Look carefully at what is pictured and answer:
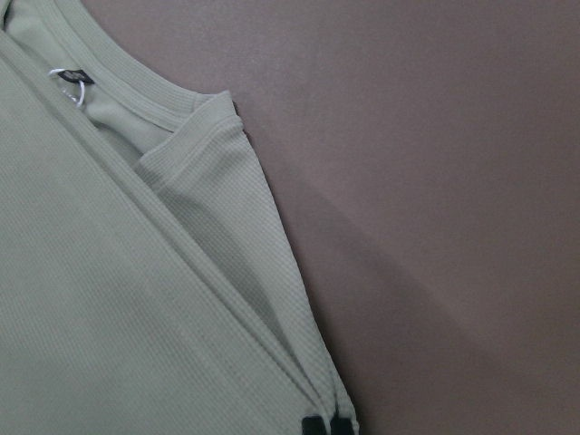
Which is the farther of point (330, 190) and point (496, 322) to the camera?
point (330, 190)

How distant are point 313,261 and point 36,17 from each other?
23.5cm

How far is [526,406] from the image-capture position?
17.4cm

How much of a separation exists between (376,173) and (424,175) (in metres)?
0.023

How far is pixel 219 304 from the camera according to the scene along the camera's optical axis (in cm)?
19.3

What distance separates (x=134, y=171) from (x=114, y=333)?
3.30 inches

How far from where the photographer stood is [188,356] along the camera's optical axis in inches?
7.39

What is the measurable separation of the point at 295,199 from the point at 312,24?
3.89 inches

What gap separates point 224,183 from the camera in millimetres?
216

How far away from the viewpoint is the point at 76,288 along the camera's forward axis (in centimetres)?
21.4

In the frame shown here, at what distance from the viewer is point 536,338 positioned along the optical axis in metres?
0.179

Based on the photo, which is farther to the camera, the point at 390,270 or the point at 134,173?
the point at 134,173

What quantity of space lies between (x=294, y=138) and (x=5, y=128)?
175 mm

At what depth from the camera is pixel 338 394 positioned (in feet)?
0.563

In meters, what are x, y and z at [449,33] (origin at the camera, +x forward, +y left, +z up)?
(0.214, -0.081, 0.093)

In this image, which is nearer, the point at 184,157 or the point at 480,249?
the point at 480,249

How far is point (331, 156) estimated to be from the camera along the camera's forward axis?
0.212 meters

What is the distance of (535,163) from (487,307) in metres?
0.071

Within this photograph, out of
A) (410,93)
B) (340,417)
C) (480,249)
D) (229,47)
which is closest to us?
(340,417)

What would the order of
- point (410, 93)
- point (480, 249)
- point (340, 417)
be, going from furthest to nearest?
point (410, 93) → point (480, 249) → point (340, 417)

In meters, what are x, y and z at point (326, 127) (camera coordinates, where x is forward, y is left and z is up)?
(0.215, -0.018, 0.046)

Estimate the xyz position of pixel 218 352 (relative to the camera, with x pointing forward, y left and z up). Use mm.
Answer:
(185, 32, -61)

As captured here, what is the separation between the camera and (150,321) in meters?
0.196
